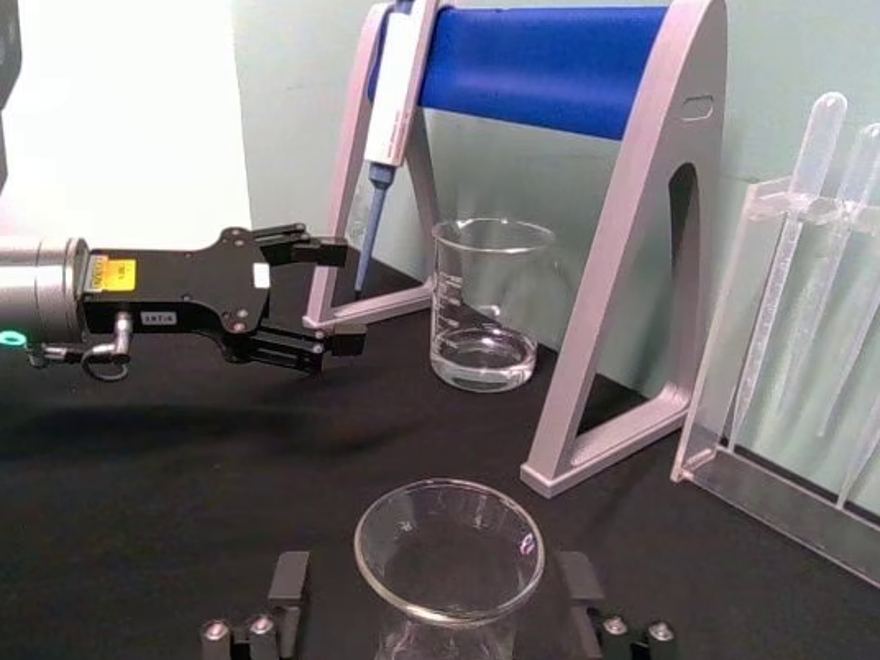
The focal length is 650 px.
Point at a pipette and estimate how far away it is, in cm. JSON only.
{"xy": [828, 112], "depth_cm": 30.2}
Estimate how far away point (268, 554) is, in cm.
34.4
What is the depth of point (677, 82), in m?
0.314
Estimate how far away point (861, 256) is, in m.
0.354
